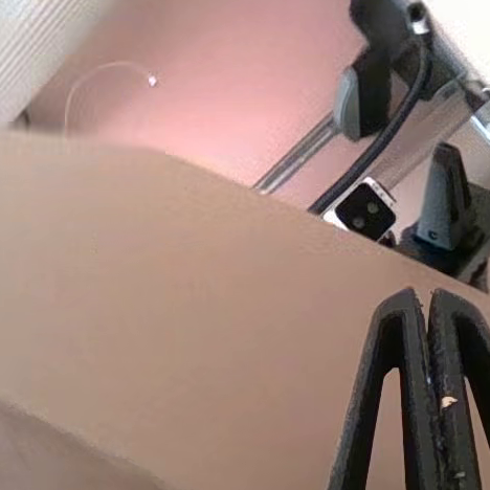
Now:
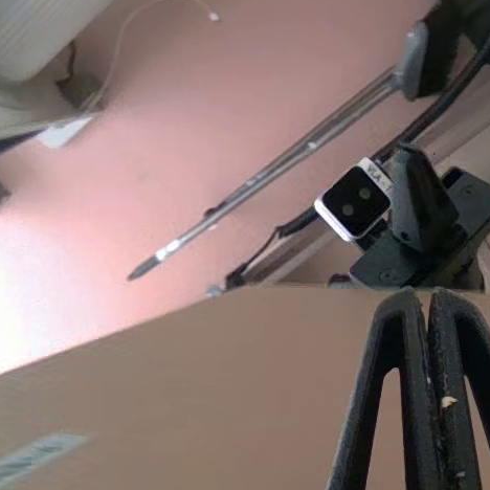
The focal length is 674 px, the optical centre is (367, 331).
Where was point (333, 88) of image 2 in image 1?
[277, 136]
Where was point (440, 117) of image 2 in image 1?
[381, 155]
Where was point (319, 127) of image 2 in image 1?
[268, 175]
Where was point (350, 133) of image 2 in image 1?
[298, 177]
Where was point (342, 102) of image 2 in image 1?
[287, 148]
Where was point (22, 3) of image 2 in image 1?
out of view
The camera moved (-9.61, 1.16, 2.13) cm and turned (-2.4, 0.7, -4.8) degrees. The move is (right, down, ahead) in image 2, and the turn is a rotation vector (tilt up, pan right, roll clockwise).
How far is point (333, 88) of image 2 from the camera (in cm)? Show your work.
In image 1: (277, 136)
Lens distortion: small
Without the rotation = (277, 136) rotated by (2.4, -0.7, 4.8) degrees = (285, 97)
Shift in x = 285 - 333 = -48 px
Pixels from centre = 285 - 367 = -82 px
Depth = (focal length * move right - pixels from centre * move ahead) / shift = (674 * (-9.61) - (-82) * 2.13) / (-48) = (-6477.14 - (-174.66)) / (-48) = -6302.48 / (-48) = 131.3 cm
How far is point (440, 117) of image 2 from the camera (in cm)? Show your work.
In image 1: (381, 155)
Lens distortion: small
Without the rotation = (381, 155) rotated by (2.4, -0.7, 4.8) degrees = (389, 126)
Shift in x = 389 - 440 = -51 px
Pixels from centre = 389 - 367 = 22 px
Depth = (focal length * move right - pixels from centre * move ahead) / shift = (674 * (-9.61) - 22 * 2.13) / (-51) = (-6477.14 - 46.86) / (-51) = -6524 / (-51) = 127.9 cm
